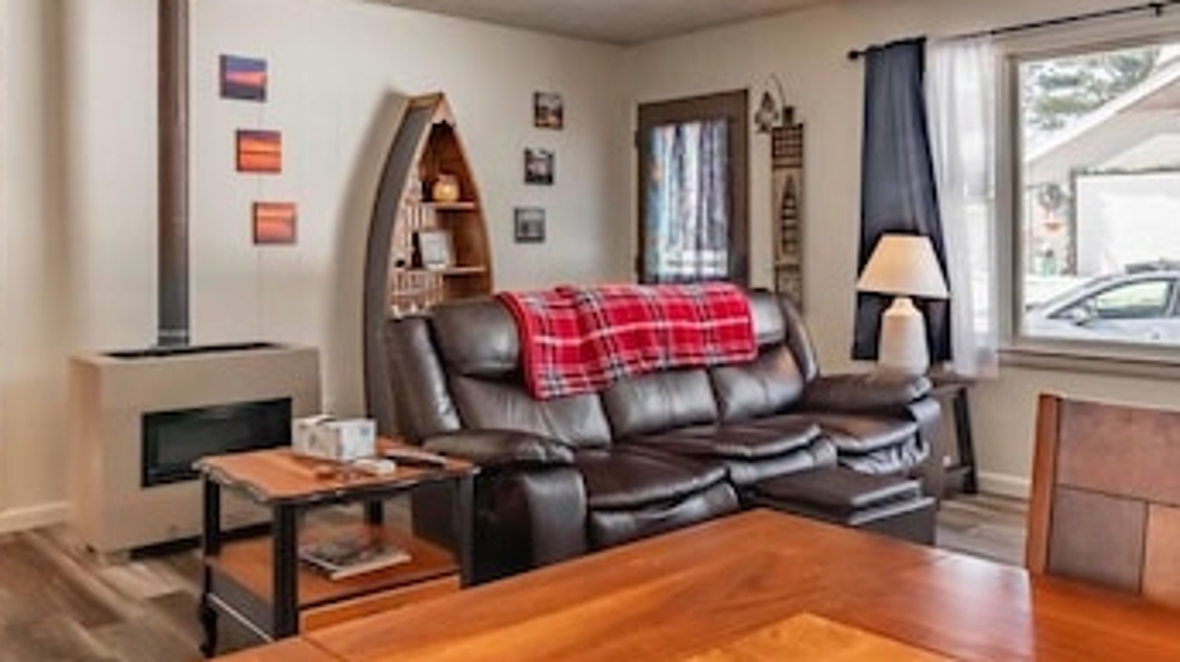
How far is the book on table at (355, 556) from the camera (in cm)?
314.5
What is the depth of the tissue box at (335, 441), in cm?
322.5
